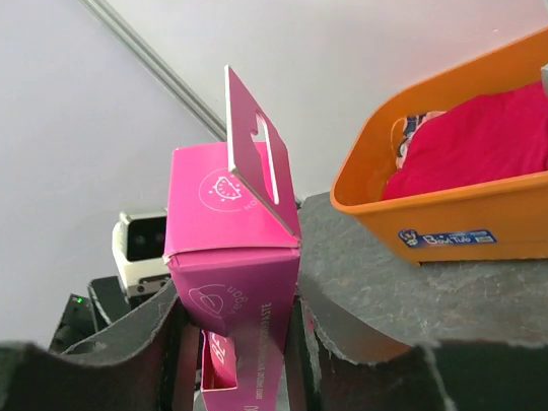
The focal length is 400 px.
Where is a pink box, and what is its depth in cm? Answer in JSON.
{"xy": [233, 237], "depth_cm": 9.3}
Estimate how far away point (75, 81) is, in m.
0.841
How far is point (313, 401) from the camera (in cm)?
7.4
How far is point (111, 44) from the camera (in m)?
0.896
